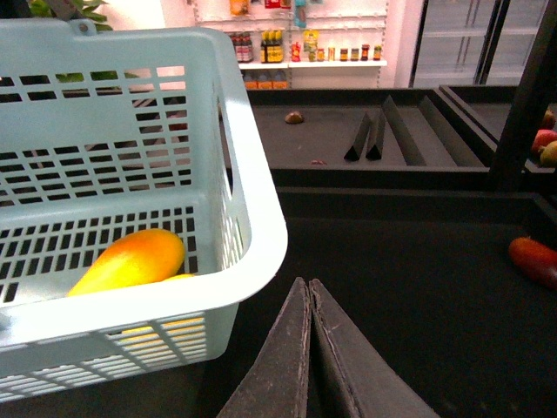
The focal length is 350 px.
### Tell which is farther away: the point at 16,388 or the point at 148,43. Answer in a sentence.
The point at 148,43 is further away.

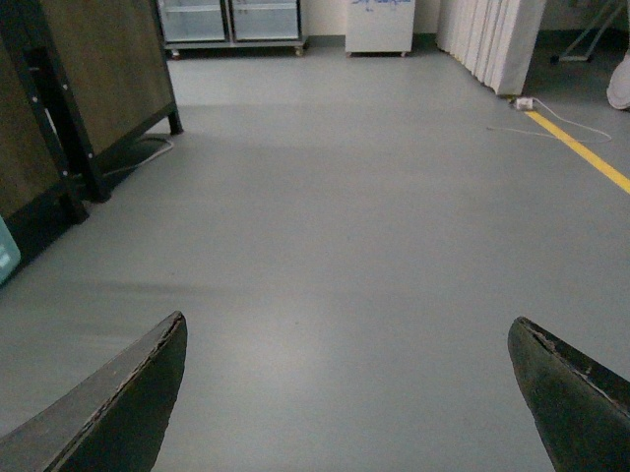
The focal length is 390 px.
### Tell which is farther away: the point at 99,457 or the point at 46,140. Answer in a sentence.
The point at 46,140 is further away.

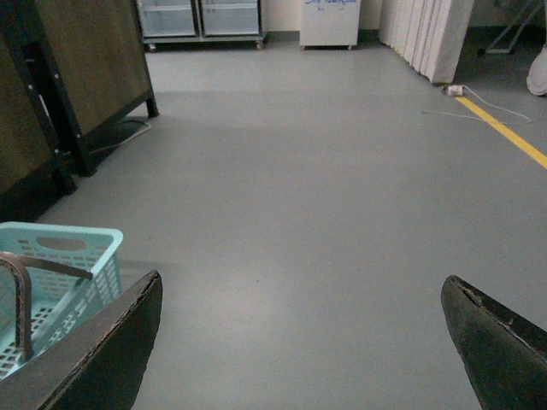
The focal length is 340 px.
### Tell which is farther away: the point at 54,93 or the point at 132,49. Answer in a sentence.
The point at 132,49 is further away.

